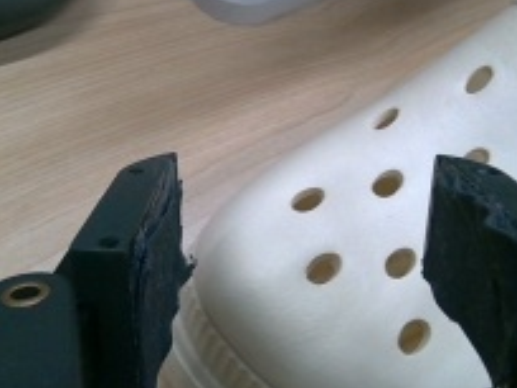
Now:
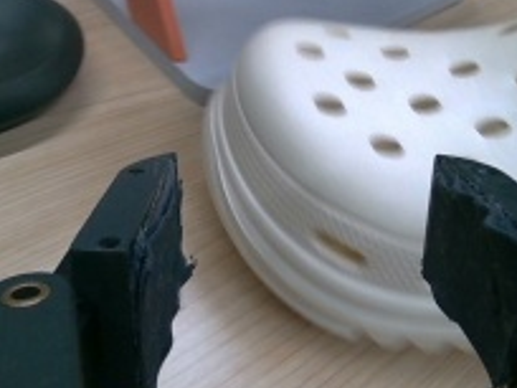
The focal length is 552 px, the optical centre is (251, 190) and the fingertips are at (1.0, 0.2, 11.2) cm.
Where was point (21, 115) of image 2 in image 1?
[24, 19]
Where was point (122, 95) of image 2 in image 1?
[133, 5]
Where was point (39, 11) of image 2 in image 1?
out of view
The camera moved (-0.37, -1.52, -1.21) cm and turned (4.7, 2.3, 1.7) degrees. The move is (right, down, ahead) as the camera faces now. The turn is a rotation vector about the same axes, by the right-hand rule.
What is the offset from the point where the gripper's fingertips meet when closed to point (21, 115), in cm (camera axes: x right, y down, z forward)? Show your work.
Same point in image 1: (24, 19)
Lens distortion: small
Without the rotation = (24, 19) rotated by (-4.7, -2.3, -1.7) degrees = (-1, 72)
Shift in y = 72 - 115 = -43 px
Pixels from centre = 72 - 190 = -118 px
Depth = (focal length * move down - pixels from centre * move ahead) / shift = (552 * (-1.52) - (-118) * (-1.21)) / (-43) = (-839.04 - 142.78) / (-43) = -981.82 / (-43) = 22.8 cm
Right of the camera = (x - centre x) * depth / focal length = (21 - 251) * 22.8 / 552 = -9.5 cm
Down from the camera = (y - centre y) * depth / focal length = (115 - 190) * 22.8 / 552 = -3.1 cm
From the fingertips = (right, down, depth) - fingertips = (-9.5, -3.1, 22.8) - (1.0, 0.2, 11.2) = (-10.5, -3.3, 11.6) cm
If I closed now, would that point be between the fingertips? no
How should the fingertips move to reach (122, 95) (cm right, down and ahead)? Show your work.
Same point in image 1: (133, 5)
Lens distortion: small
Without the rotation = (133, 5) rotated by (-4.7, -2.3, -1.7) degrees = (108, 56)
Shift in y = 56 - 95 = -39 px
Pixels from centre = 56 - 190 = -134 px
Depth = (focal length * move down - pixels from centre * move ahead) / shift = (552 * (-1.52) - (-134) * (-1.21)) / (-39) = (-839.04 - 162.14) / (-39) = -1001.18 / (-39) = 25.7 cm
Right of the camera = (x - centre x) * depth / focal length = (122 - 251) * 25.7 / 552 = -6.0 cm
Down from the camera = (y - centre y) * depth / focal length = (95 - 190) * 25.7 / 552 = -4.4 cm
From the fingertips = (right, down, depth) - fingertips = (-6.0, -4.4, 25.7) - (1.0, 0.2, 11.2) = (-7.0, -4.6, 14.5) cm
If I closed now, would that point be between the fingertips? no
